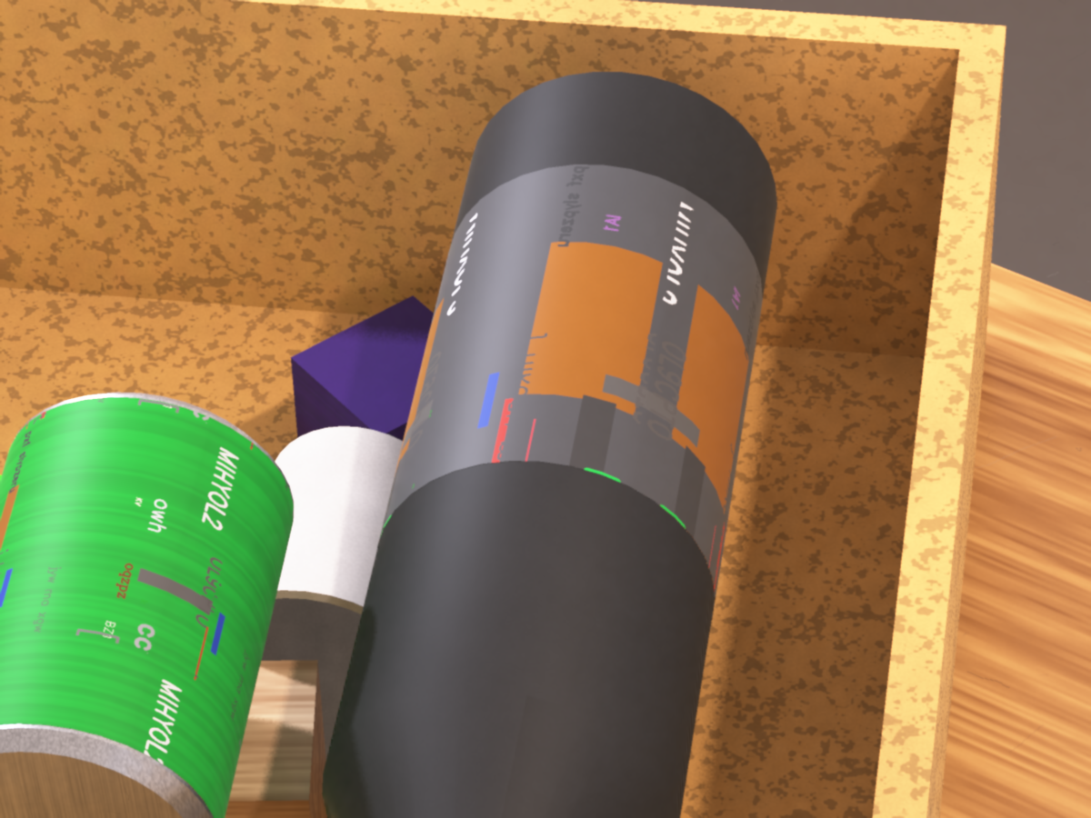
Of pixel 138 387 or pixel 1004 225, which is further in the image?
pixel 1004 225

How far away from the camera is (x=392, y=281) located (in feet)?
4.168

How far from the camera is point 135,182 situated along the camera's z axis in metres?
1.259

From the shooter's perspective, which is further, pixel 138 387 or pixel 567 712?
pixel 138 387

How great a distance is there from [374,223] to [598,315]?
0.188m

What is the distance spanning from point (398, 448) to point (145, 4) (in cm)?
16.2

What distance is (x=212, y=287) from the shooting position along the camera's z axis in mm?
1283

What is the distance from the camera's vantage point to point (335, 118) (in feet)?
4.039

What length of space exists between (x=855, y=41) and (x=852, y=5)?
1693 millimetres

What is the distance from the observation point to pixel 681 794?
1017 mm

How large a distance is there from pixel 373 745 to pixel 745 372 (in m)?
0.178

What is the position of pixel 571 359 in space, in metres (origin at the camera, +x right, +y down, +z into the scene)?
(0.007, -0.013, 1.070)

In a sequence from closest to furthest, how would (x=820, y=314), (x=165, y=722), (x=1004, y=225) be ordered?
1. (x=165, y=722)
2. (x=820, y=314)
3. (x=1004, y=225)

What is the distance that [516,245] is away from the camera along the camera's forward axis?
1108 mm

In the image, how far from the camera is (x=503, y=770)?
0.982 metres

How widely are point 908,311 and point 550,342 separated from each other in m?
0.205

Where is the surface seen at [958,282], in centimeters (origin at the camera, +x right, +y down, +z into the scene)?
(11.0, -3.4, 110.6)

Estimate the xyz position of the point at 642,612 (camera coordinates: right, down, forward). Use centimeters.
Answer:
(2.4, 5.0, 102.2)

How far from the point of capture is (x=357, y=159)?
4.069 feet

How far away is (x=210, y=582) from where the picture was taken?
39.61 inches

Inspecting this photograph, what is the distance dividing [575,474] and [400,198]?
228 mm

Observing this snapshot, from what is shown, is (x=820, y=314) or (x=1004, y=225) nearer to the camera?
(x=820, y=314)

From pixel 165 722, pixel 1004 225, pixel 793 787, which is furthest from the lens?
pixel 1004 225
